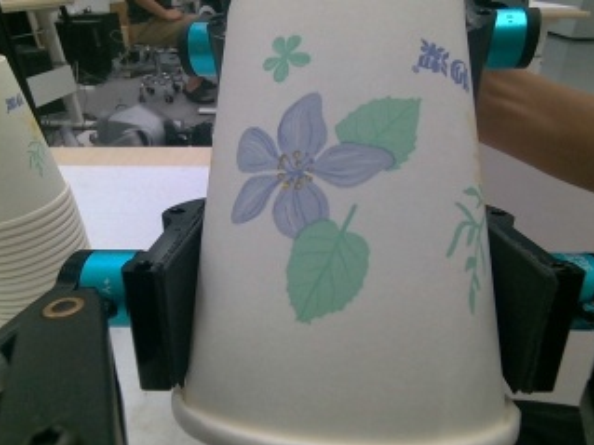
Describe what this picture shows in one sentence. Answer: A black gripper with shiny teal parts is around an upside-down white paper cup with a floral print, with more cups on a table to the left and a cluttered room behind.
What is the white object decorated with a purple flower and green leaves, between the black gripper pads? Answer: An upside-down paper cup
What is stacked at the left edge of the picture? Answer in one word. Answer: Cups
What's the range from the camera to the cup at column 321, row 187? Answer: 69 millimetres
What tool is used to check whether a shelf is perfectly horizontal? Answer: A spirit level
